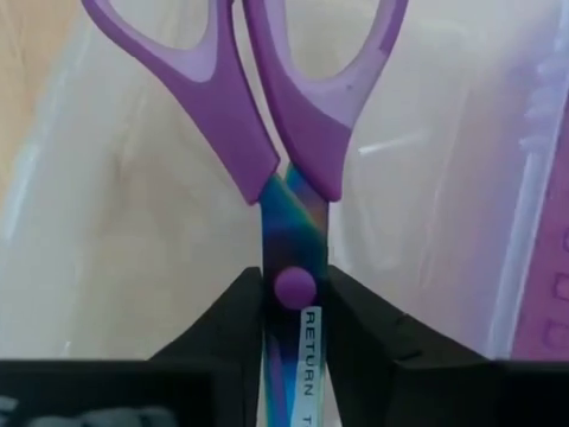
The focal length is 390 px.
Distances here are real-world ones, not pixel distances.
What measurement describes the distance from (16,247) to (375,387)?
0.416ft

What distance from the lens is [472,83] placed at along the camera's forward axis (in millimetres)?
150

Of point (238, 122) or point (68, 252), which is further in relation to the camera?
point (68, 252)

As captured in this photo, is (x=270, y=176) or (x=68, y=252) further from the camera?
(x=68, y=252)

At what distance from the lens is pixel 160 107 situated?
0.435 feet

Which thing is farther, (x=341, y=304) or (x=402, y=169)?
(x=402, y=169)

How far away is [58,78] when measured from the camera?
132 millimetres

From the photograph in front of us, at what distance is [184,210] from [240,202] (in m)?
0.020

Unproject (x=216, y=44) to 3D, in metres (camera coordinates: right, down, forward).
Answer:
(-0.015, -0.037, 0.082)

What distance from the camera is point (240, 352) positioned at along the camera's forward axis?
2.36 inches

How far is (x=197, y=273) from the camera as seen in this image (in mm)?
131

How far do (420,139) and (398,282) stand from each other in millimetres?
53

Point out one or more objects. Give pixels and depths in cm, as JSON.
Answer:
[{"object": "handles", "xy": [223, 100], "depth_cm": 8.3}, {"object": "pivot", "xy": [292, 286], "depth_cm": 8.5}]

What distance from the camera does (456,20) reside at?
0.153m

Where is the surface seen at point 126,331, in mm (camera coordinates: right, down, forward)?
(-55, 41, 127)

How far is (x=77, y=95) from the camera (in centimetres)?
13.2

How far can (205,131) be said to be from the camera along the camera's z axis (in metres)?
0.085

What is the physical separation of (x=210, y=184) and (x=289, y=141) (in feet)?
0.182
